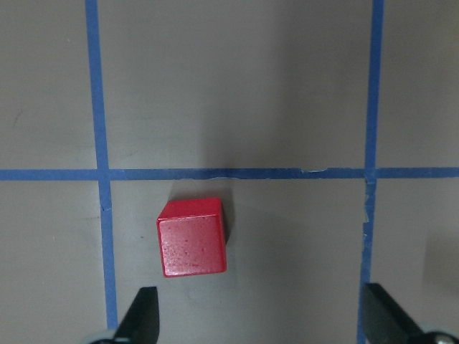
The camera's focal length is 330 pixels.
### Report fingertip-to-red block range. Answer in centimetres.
10.0 cm

